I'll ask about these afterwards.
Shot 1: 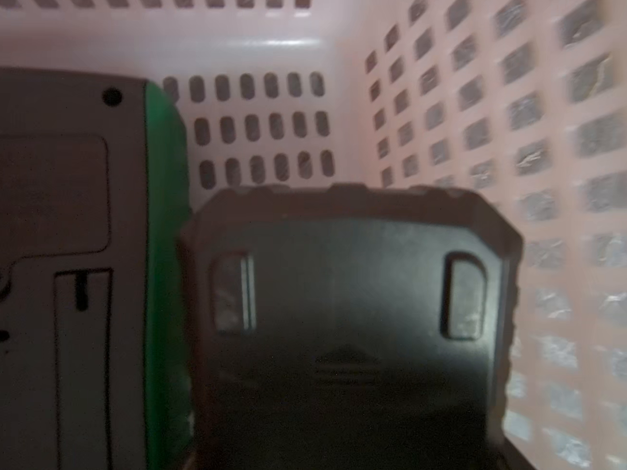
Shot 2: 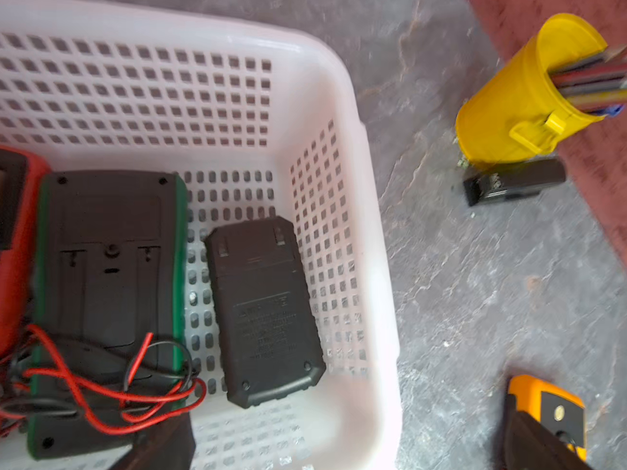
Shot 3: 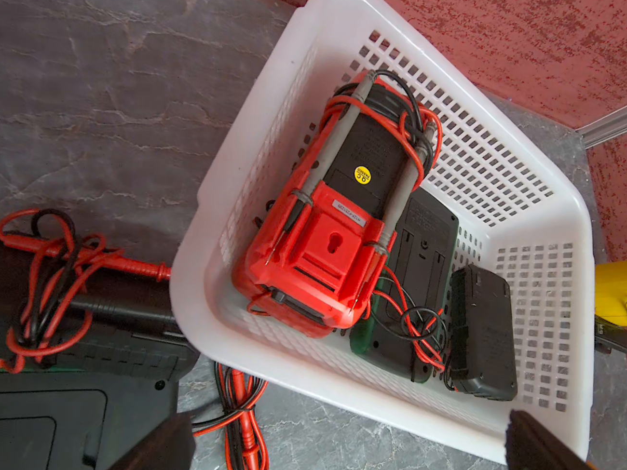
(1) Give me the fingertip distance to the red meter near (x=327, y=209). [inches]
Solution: 5.2 inches
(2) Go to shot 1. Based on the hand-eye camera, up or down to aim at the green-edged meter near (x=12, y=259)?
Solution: up
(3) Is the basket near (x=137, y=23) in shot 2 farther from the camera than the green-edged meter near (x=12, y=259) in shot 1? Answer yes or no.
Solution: yes
